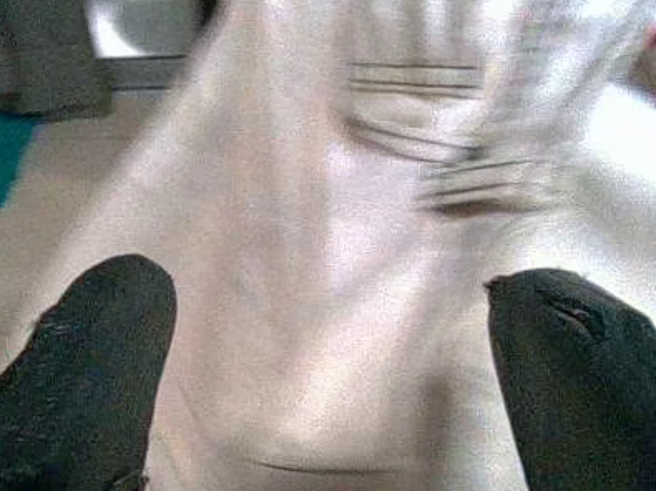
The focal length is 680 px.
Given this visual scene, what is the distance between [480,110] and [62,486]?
0.482 feet

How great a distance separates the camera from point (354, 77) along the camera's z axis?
20.1cm

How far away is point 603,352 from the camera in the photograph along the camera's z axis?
77mm

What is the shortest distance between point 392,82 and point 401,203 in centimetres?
3.9

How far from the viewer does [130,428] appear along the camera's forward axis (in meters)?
0.079

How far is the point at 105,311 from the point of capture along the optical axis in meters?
0.081

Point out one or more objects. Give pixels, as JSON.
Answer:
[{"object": "cloth", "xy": [321, 262]}]

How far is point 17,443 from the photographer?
6.0 centimetres

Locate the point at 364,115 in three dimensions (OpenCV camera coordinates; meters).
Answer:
(0.010, -0.037, 0.195)

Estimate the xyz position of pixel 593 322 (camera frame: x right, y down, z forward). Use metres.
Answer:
(0.031, 0.009, 0.081)

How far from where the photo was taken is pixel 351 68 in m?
0.203

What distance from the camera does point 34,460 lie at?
0.192 ft

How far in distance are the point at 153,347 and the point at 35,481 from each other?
0.111 feet

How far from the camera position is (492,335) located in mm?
105
